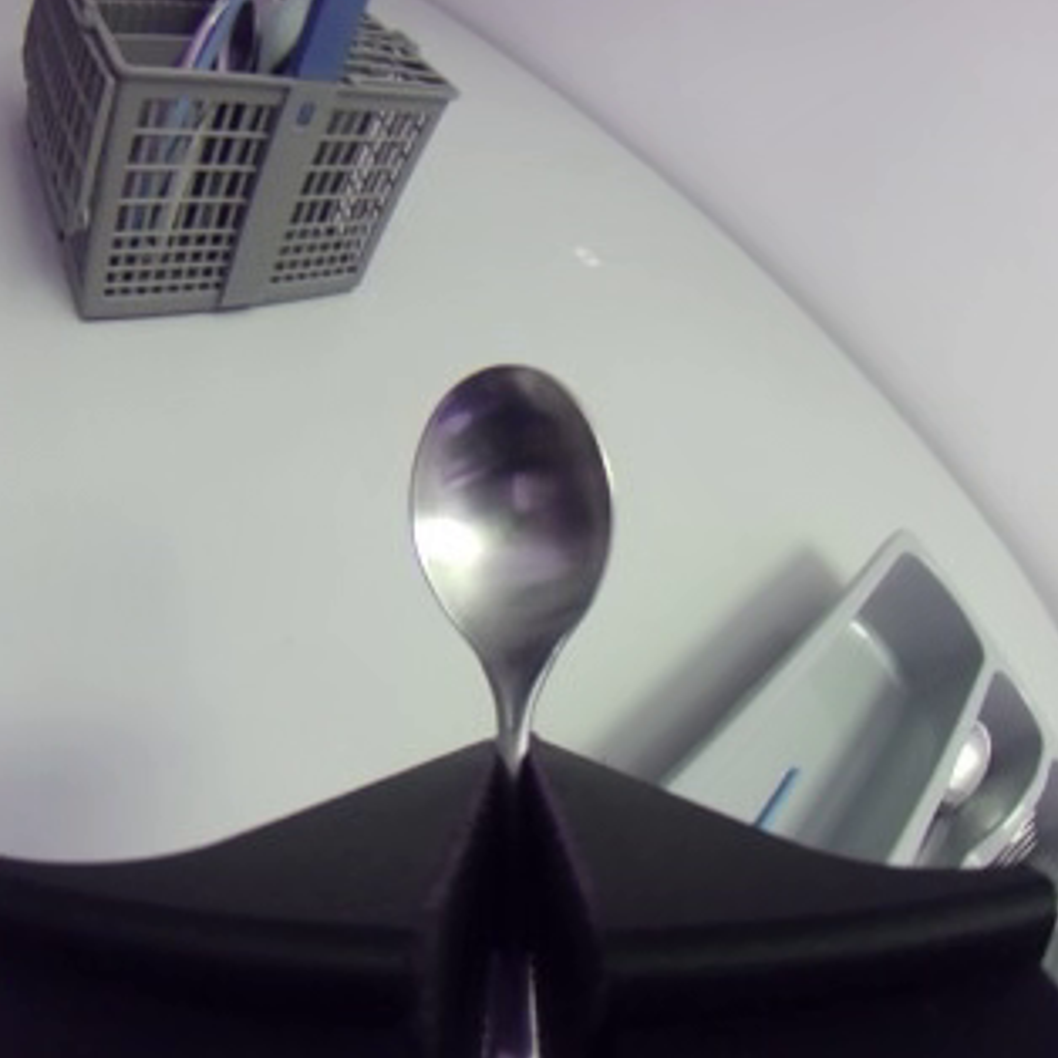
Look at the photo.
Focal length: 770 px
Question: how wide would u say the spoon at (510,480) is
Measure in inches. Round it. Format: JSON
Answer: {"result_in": 1}

